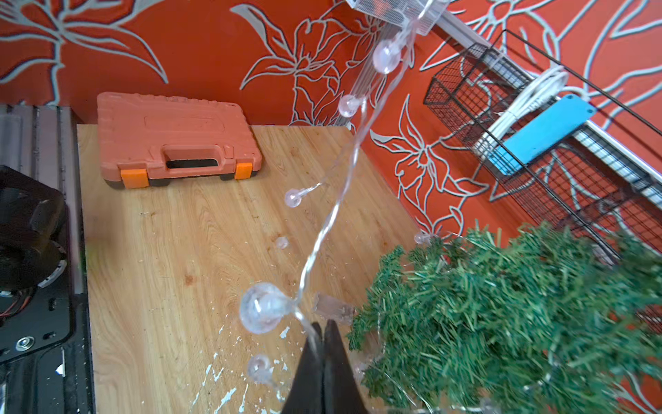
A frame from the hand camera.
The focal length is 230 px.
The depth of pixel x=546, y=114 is 0.40 m.
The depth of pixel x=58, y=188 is 0.37 m.
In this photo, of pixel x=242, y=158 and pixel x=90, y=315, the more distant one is pixel x=242, y=158.
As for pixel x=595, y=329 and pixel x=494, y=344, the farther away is pixel x=494, y=344.
